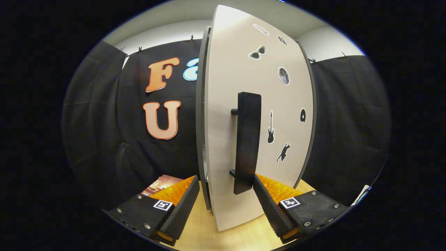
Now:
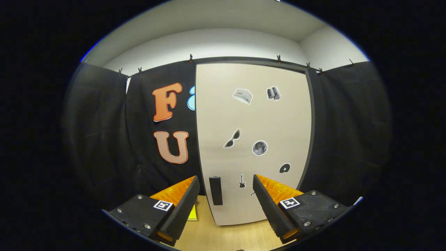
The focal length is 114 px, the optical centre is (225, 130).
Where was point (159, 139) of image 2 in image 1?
[147, 111]
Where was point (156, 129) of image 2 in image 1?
[146, 101]
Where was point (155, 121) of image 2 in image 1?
[147, 91]
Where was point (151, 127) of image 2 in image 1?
[141, 98]
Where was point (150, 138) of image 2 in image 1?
[138, 111]
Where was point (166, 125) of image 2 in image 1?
[158, 95]
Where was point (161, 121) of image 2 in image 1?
[153, 91]
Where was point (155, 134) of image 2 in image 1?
[145, 105]
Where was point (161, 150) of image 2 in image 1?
[148, 124]
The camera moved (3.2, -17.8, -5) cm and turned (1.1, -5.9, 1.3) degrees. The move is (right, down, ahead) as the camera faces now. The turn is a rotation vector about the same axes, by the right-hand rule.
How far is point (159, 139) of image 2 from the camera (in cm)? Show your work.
Same point in image 1: (147, 111)
Lens distortion: too large to triangulate
Estimated depth ≈ 65.5 cm
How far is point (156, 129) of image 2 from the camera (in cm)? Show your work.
Same point in image 1: (146, 101)
Lens distortion: too large to triangulate
Estimated depth ≈ 65.4 cm
